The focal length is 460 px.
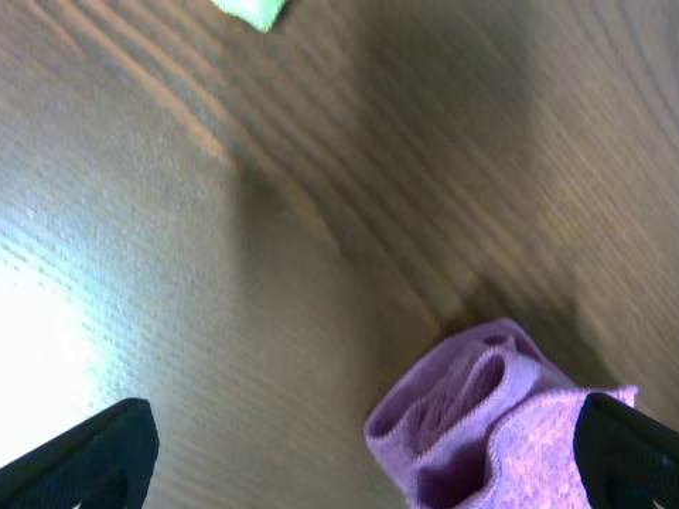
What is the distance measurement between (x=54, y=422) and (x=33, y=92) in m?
0.136

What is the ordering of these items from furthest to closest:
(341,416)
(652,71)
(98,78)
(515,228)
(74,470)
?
(652,71)
(515,228)
(341,416)
(98,78)
(74,470)

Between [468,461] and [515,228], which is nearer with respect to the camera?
[468,461]

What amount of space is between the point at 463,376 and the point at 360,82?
0.496ft

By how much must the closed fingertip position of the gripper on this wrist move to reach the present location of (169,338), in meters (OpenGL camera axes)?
(-0.080, -0.004, -0.115)

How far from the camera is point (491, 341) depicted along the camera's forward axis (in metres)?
0.241

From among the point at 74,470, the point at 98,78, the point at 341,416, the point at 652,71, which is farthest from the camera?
the point at 652,71

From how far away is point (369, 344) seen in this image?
0.790ft

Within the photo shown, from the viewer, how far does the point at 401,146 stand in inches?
9.23

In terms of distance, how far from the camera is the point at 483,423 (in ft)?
0.671

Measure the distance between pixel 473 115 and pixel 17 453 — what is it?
266 millimetres

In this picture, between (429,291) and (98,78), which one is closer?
(98,78)

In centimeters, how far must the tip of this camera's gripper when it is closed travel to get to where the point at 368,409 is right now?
15.8

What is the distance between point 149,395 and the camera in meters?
0.210

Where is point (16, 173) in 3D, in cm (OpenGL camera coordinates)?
(-12.8, 3.2, -18.5)

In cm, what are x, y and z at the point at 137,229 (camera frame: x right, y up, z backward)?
(-8.7, 1.1, -20.1)

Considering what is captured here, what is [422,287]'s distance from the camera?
9.72 inches

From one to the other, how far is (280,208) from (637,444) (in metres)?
0.174

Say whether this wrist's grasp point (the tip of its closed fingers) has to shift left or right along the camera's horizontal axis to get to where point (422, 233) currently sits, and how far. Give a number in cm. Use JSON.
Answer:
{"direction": "right", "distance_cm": 4.1}

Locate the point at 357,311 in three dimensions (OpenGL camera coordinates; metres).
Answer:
(0.009, -0.029, -0.237)

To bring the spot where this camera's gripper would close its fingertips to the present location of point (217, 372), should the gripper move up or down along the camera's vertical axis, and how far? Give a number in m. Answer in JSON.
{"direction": "down", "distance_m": 0.022}

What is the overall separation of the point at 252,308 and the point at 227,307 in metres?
0.012

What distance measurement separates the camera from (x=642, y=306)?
301mm

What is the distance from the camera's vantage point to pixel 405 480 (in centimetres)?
21.4

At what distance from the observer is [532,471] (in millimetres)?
226

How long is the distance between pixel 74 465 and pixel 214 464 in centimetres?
16.7

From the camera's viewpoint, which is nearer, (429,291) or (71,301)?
(71,301)
